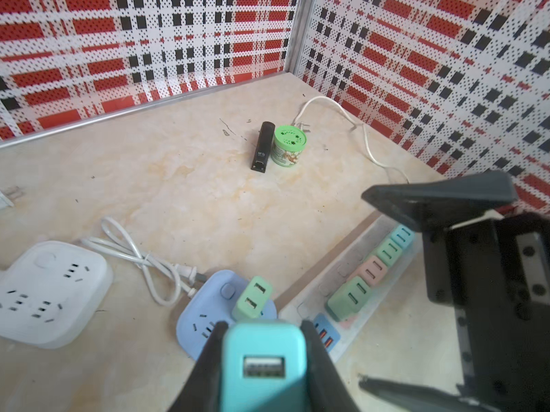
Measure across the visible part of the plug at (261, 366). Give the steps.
True size ≈ 2.5 cm
Edges: (221, 366), (306, 366)
Size in the image = 306 - 221 = 85 px
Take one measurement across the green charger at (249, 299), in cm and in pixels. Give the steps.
True size ≈ 2.7 cm
Edges: (240, 295), (264, 307)
Size in the image = sqrt((264 - 240)^2 + (307 - 295)^2) = 27 px
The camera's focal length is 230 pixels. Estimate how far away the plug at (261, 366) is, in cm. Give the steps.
Distance from the camera = focal length * true size / size in the image = 230 * 2.5 / 85 = 6.8 cm
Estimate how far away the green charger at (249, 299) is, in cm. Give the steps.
Distance from the camera = focal length * true size / size in the image = 230 * 2.7 / 27 = 23.0 cm
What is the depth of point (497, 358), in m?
0.132
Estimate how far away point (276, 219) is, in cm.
40.6
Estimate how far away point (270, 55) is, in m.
0.748
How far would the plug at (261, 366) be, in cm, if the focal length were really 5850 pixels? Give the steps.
Distance from the camera = focal length * true size / size in the image = 5850 * 2.5 / 85 = 172.1 cm
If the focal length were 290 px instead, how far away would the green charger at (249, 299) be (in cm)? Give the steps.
Distance from the camera = focal length * true size / size in the image = 290 * 2.7 / 27 = 29.0 cm
